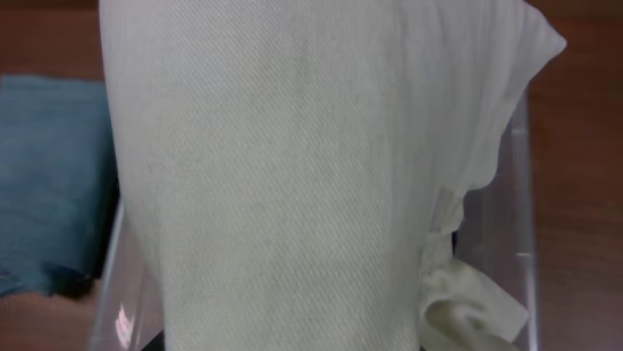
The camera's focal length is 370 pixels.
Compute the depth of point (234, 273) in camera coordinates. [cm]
About 6.5cm.

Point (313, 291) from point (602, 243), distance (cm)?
Roughly 39.7cm.

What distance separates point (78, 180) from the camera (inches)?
About 14.0in.

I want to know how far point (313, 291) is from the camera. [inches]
2.6in or so.

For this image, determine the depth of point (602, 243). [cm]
Its depth is about 35.4cm.

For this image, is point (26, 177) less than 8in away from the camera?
No.

